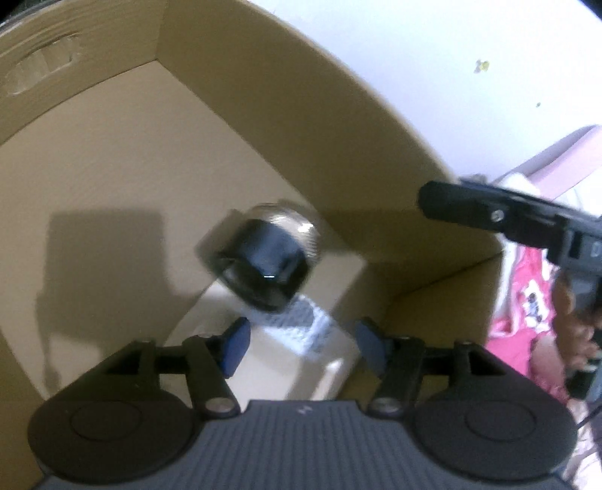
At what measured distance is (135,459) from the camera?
0.04 metres

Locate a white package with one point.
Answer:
(275, 377)

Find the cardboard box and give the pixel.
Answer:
(301, 143)

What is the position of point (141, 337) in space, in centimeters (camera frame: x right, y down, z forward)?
(-9.7, 4.6, 14.4)

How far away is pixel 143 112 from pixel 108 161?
58 millimetres

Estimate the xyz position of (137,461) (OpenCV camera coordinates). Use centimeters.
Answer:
(-3.4, 4.1, 3.9)

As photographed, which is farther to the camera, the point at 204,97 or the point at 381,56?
the point at 381,56

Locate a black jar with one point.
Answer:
(263, 260)

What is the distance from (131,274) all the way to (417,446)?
0.17 meters

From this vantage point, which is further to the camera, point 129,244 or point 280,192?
point 280,192

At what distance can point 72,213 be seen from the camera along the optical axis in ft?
0.46

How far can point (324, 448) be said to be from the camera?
0.158 ft

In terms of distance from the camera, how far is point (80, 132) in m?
0.15

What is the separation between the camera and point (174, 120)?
0.20m

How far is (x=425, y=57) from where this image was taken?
0.83 meters

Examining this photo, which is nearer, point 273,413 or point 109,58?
point 273,413

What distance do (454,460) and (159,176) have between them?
21.7 centimetres

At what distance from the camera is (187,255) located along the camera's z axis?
172 mm

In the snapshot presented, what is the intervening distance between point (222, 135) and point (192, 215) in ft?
0.27

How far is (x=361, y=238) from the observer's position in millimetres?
222
